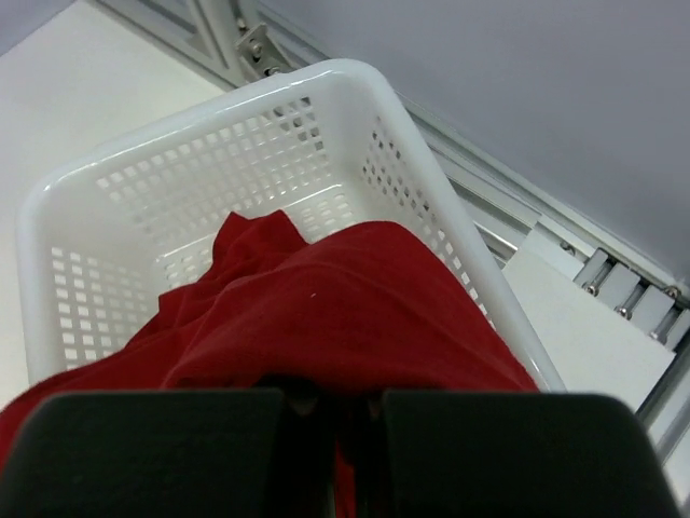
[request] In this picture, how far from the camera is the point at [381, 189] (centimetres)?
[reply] The point at [381, 189] sits about 33.4 centimeters away.
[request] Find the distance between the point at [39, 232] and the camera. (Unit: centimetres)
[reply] The point at [39, 232] sits about 27.7 centimeters away.
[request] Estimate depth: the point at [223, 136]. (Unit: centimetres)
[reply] Roughly 30.8 centimeters from the viewpoint.
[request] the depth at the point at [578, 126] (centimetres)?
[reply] Roughly 31.9 centimeters.
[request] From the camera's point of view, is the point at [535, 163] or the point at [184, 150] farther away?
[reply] The point at [535, 163] is more distant.
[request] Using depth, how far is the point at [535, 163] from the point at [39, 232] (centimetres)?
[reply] Straight line: 39.4 centimeters.
